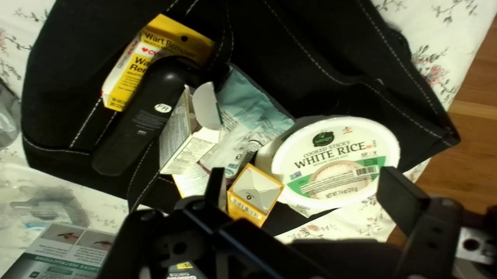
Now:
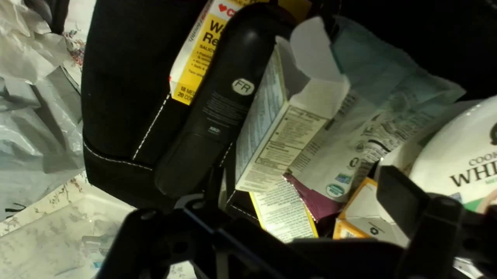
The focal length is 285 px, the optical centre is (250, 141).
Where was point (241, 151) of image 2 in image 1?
[163, 148]
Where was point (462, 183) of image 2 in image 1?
[301, 166]
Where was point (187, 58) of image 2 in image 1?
[116, 79]
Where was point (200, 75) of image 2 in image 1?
[128, 89]
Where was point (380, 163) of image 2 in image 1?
[258, 152]
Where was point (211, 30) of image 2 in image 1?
[136, 62]
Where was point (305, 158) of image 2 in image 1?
[208, 154]
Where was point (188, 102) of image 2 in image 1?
[118, 109]
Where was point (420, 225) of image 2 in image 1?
on the gripper
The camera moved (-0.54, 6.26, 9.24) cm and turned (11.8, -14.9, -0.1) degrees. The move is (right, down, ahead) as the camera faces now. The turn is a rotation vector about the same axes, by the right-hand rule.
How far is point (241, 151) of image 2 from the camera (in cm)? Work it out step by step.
Match in image 1: (163, 148)
Lens distortion: small
Without the rotation = (163, 148) rotated by (-11.8, 14.9, 0.1) degrees = (239, 206)
Parallax in y = 206 - 151 = 55 px
Pixels from centre = 206 - 141 = 65 px
Depth = (focal length * move down - pixels from centre * move ahead) / parallax = (285 * 6.26 - 65 * 9.24) / 55 = (1784.1 - 600.6) / 55 = 1183.5 / 55 = 21.5 cm
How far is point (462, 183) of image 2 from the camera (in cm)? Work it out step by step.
Match in image 1: (301, 166)
Lens distortion: small
Without the rotation = (301, 166) rotated by (-11.8, 14.9, 0.1) degrees = (388, 233)
Parallax in x = 388 - 462 = -74 px
Pixels from centre = 388 - 250 = 138 px
Depth = (focal length * move right - pixels from centre * move ahead) / parallax = (285 * (-0.54) - 138 * 9.24) / (-74) = (-153.9 - 1275.12) / (-74) = -1429.02 / (-74) = 19.3 cm
